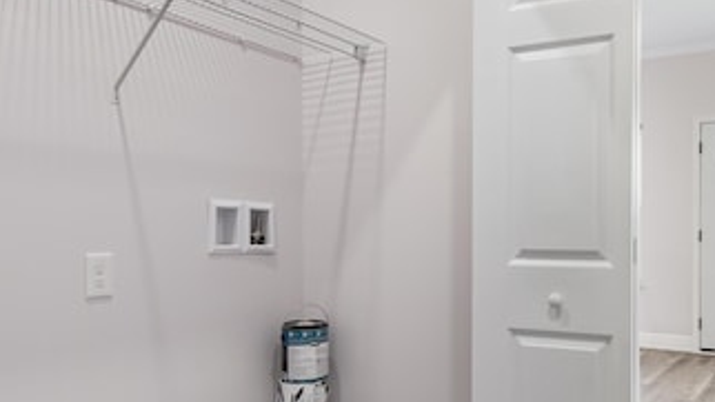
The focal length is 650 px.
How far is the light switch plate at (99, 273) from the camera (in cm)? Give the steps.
Endpoints: (99, 252), (99, 299)
Real size ≈ 13.2 cm
Size in the image = 299 - 252 = 47 px
Depth = focal length × real size / size in the image = 650 × 13.2 / 47 = 182.6 cm
